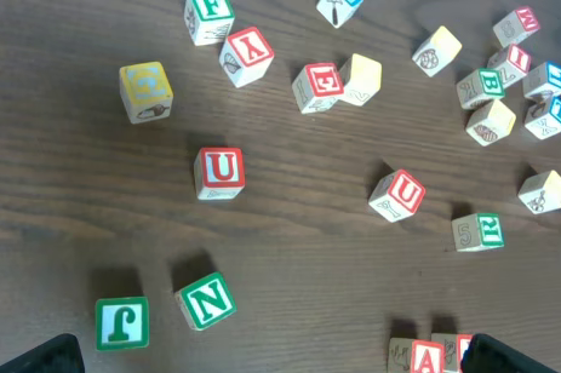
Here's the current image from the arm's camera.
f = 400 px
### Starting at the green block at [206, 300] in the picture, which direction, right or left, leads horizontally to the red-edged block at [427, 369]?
right

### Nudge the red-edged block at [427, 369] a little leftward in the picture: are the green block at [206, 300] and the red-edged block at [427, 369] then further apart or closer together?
closer together

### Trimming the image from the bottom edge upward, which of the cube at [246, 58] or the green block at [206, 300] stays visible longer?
the cube

